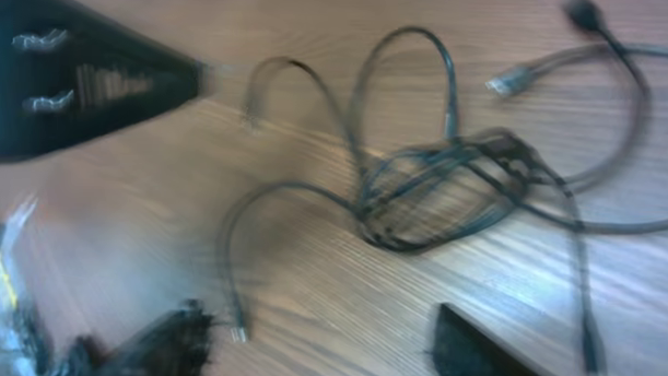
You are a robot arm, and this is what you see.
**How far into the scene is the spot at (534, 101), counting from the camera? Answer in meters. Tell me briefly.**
The camera sees the spot at (534, 101) at a depth of 0.29 meters.

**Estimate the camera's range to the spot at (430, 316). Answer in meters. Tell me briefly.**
Looking through the camera, the spot at (430, 316) is about 0.27 meters away.

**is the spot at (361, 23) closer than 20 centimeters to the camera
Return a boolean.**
false

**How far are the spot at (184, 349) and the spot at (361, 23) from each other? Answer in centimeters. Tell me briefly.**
Going straight from the spot at (184, 349) to the spot at (361, 23) covers 41 centimeters.

